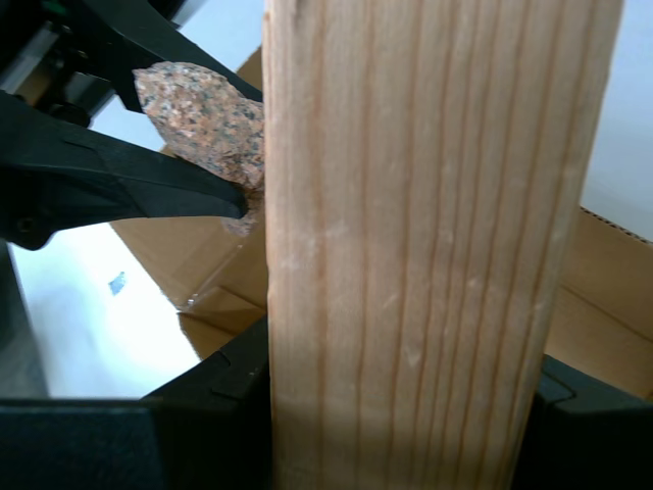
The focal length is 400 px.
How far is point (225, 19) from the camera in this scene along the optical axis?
620 millimetres

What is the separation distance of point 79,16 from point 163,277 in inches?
6.15

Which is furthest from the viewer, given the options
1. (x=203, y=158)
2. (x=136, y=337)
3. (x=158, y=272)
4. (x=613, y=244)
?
(x=136, y=337)

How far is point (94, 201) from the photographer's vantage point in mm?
133

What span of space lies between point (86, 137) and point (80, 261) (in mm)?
498

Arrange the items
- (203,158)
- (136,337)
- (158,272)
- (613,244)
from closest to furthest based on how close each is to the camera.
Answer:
(203,158) → (613,244) → (158,272) → (136,337)

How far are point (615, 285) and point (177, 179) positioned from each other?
228 millimetres

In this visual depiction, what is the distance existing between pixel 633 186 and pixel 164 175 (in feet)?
1.045

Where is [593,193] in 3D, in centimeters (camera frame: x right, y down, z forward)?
(19.7, -4.0, 29.9)

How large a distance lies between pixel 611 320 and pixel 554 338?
35mm

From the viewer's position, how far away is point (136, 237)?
0.246 metres

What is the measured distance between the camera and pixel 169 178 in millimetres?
128

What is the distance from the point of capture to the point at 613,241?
0.189m

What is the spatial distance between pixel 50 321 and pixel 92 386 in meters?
0.138

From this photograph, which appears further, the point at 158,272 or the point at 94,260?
the point at 94,260

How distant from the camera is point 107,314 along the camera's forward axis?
482 mm

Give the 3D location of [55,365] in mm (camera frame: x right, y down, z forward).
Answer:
(-344, 149, 488)

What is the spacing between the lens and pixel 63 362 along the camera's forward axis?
0.484 m

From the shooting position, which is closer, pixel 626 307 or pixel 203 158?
pixel 203 158

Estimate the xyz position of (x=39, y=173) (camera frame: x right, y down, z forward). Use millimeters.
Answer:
(-90, -22, 121)

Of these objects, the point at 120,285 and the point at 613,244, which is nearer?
the point at 613,244

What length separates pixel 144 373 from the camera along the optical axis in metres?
0.426

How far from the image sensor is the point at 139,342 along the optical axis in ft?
1.458
